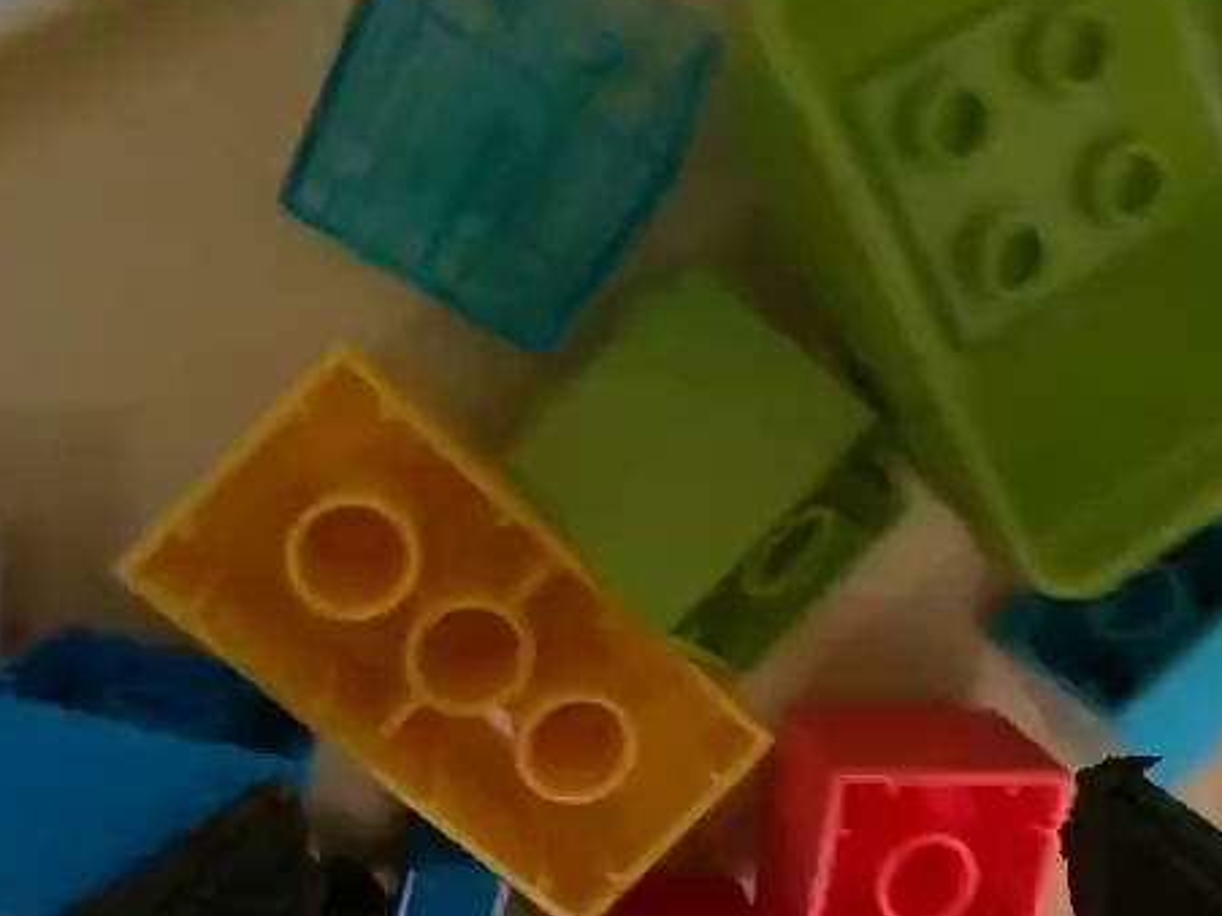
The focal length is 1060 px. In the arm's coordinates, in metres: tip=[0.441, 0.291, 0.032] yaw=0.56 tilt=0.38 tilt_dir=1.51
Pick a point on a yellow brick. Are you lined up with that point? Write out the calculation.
Yellow brick: pixel (451, 635)
Spot straight below the gripper: (638, 711)
Gap right in the image ≈ -0.021 m
Gap up in the image ≈ 0.011 m
Image right, in the arm's axes = (cos(yaw), sin(yaw)) = (cos(0.56), sin(0.56)) = (0.847, 0.531)
Image up, in the arm's axes = (-sin(yaw), cos(yaw)) = (-0.531, 0.847)
Move = gap right × image right + gap up × image up = -0.021 × (0.847, 0.531) + 0.011 × (-0.531, 0.847) = (-0.024, -0.002) m
Goal = tip + move = (0.441, 0.291) + (-0.024, -0.002) = (0.417, 0.289) m
Length of the move = √((-0.024)² + (-0.002)²) = 0.024 m
Lined up (within 0.02 m)? 0.024 ≥ 0.02, so no
